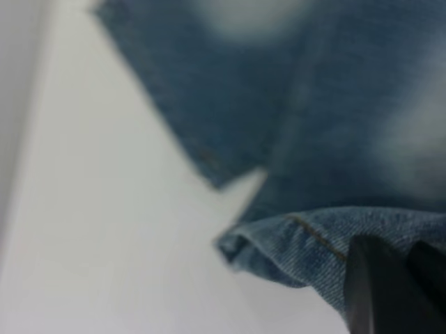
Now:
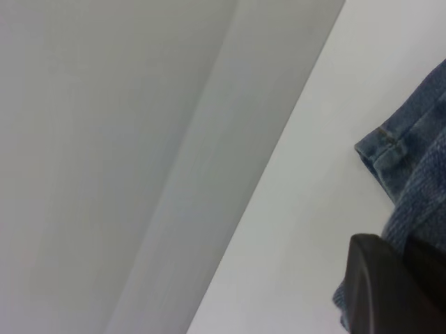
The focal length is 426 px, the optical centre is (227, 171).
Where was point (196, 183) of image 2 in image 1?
[4, 63]
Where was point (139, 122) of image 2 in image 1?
out of view
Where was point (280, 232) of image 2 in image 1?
[64, 90]
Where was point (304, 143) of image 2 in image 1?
[69, 22]
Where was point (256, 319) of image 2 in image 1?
[56, 154]
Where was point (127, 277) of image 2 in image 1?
out of view
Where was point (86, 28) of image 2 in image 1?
out of view
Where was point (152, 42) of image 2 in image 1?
out of view
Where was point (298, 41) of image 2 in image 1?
out of view
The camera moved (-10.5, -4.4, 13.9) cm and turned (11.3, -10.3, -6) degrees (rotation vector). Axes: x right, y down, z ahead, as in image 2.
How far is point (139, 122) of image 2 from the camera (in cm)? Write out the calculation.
In image 1: out of view, so can't triangulate
Depth: about 30.4 cm
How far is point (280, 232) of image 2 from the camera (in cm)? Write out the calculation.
In image 1: (64, 90)
Lens distortion: small
Without the rotation = (64, 90) rotated by (-11.3, 10.3, 6) degrees = (154, 165)
Disparity in x = 154 - 280 = -126 px
Pixels from centre = 154 - 227 = -73 px
Depth = (focal length * move right - pixels from centre * move ahead) / disparity = (426 * (-10.5) - (-73) * 13.9) / (-126) = (-4473 - (-1014.7)) / (-126) = -3458.3 / (-126) = 27.4 cm
